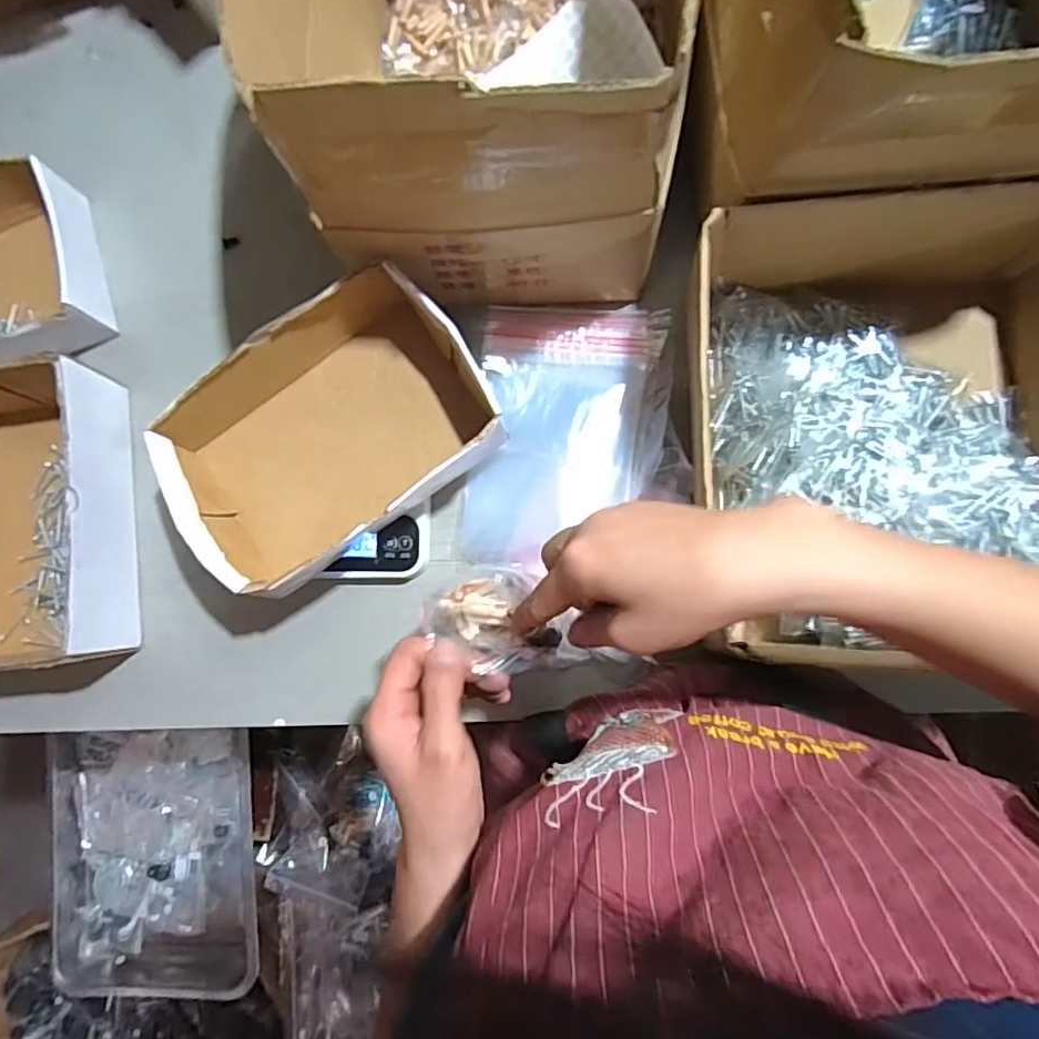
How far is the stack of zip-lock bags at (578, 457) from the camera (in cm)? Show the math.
Endpoints: (536, 308), (536, 574)
Physical size: about 22.6 cm
Apparent size = 574 - 308 = 266 px
Focal length: about 640 px
Distance from the camera = focal length * physical size / apparent size = 640 * 22.6 / 266 = 54.4 cm
